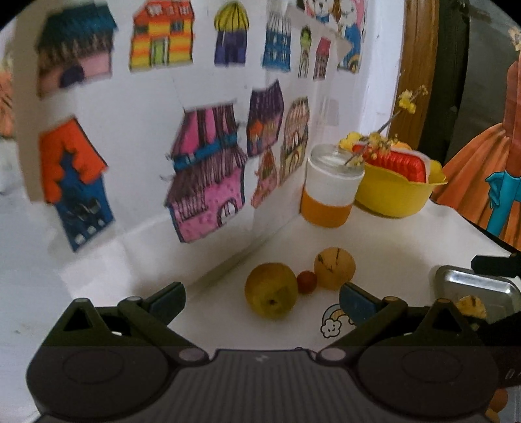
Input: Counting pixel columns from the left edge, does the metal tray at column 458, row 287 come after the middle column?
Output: Yes.
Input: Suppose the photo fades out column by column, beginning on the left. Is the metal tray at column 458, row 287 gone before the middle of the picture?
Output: No.
